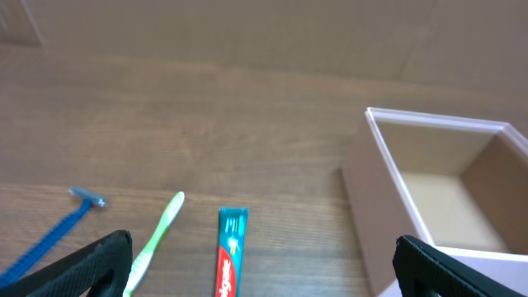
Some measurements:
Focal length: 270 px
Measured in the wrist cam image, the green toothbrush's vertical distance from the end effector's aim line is 138 mm down.
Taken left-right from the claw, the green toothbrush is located 118 mm to the left.
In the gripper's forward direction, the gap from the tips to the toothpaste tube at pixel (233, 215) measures 172 mm.
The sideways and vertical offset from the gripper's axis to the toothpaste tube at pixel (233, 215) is 35 mm to the left and 132 mm down.
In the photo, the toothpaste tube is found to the left of the gripper.
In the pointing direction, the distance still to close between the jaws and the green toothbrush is 108 mm.
